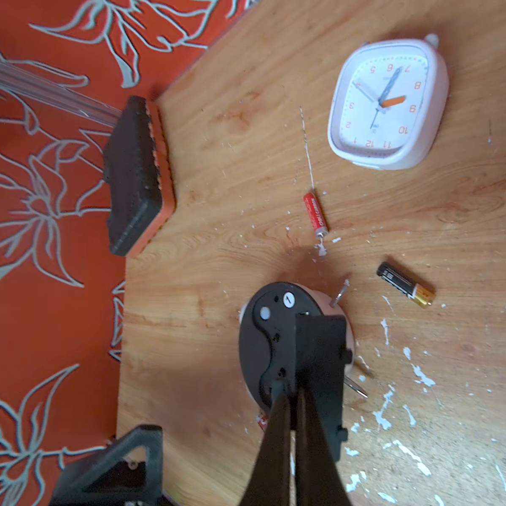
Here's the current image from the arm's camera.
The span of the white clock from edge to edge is 0.099 m.
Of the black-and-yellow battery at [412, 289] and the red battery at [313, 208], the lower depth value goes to the black-and-yellow battery.
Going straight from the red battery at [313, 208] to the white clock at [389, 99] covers 0.120 m.
